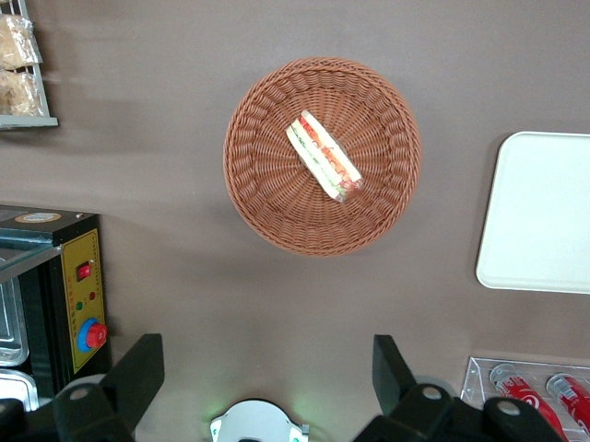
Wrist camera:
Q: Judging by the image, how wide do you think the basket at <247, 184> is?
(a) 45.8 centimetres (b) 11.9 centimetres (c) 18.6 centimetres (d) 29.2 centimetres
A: d
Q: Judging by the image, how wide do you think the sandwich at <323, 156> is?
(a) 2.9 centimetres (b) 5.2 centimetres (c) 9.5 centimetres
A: b
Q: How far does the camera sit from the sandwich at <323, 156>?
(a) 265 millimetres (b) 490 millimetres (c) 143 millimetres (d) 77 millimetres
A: b
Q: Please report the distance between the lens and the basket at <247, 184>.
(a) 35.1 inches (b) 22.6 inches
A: b
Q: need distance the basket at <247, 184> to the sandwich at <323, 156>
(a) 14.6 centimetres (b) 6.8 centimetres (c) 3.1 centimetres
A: a
